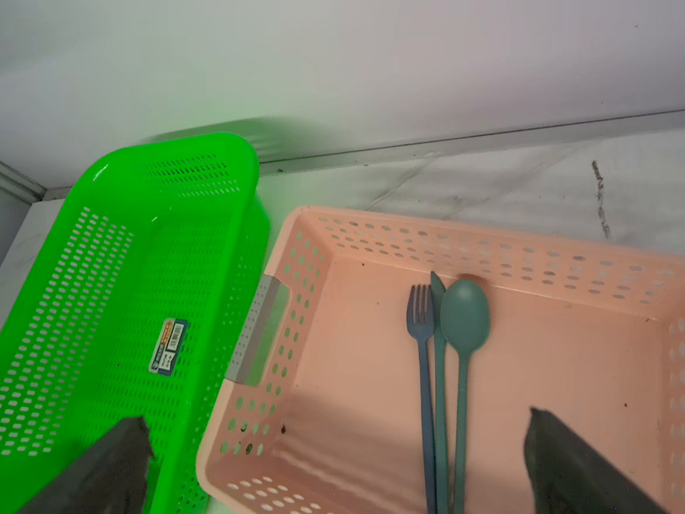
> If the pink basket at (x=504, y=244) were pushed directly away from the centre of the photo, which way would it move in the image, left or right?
right
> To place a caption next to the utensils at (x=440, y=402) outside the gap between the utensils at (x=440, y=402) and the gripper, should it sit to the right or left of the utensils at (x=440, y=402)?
right
